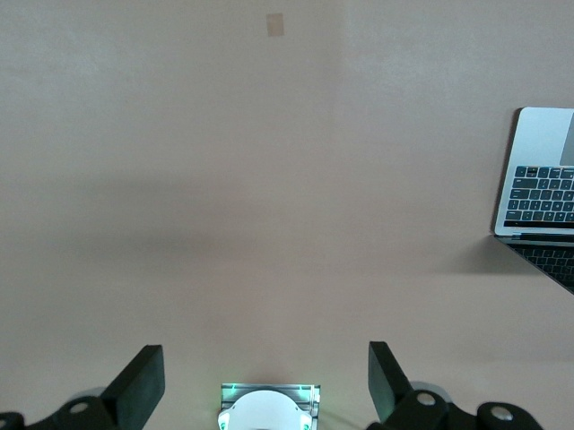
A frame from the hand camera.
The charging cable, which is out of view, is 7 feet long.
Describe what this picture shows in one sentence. A silver laptop with black keys sits partly in view at the right of a plain beige surface, with two dark gripper fingers and a white rounded device along the bottom edge.
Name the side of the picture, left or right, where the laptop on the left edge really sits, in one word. Right
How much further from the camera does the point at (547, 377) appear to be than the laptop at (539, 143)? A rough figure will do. 13 cm
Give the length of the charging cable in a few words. 7 feet
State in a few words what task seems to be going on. Unclear; possibly approaching a laptop
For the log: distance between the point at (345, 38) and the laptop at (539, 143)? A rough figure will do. 35 cm
